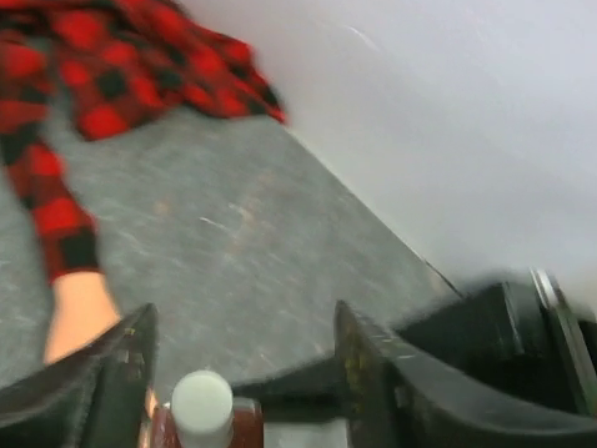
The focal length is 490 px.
is the red-and-black plaid sleeve near x=51, y=210 on the gripper's right side
True or false? False.
How far is the red-and-black plaid sleeve near x=51, y=210 in front of your fingers, counting only the direction they point? Still 268 millimetres.
What's the lateral misalignment of the small polish bottle near x=209, y=438 relative to the jaws? For the small polish bottle near x=209, y=438: 10 millimetres left.
